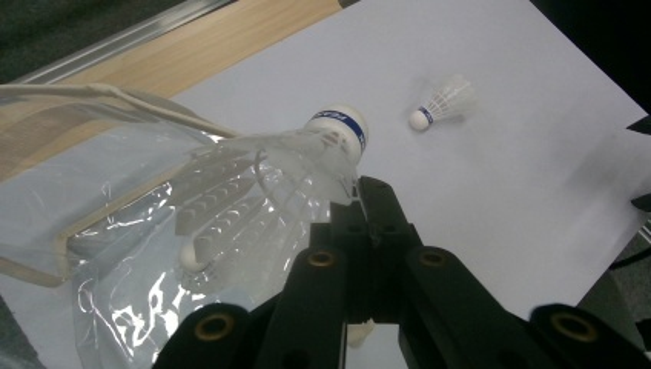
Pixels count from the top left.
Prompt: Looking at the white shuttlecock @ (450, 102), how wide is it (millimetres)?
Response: 36 mm wide.

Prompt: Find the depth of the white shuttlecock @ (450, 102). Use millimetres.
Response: Roughly 415 mm from the viewpoint.

